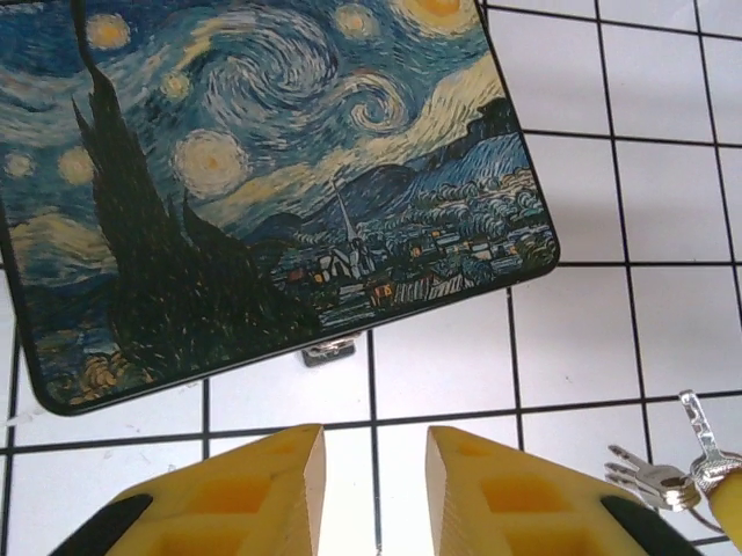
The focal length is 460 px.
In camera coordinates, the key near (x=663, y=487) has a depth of 14.3 cm.
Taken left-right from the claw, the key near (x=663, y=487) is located 9.2 cm to the right.
